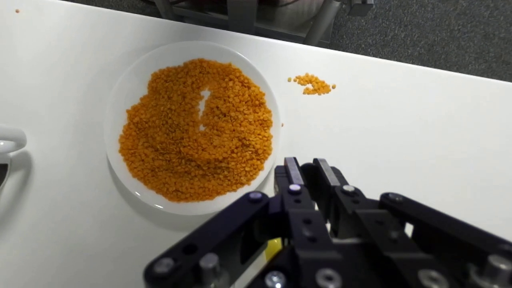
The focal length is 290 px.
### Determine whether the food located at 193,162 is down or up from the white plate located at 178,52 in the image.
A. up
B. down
B

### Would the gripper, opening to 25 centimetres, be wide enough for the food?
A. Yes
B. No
A

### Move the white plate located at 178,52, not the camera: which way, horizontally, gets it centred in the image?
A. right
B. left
A

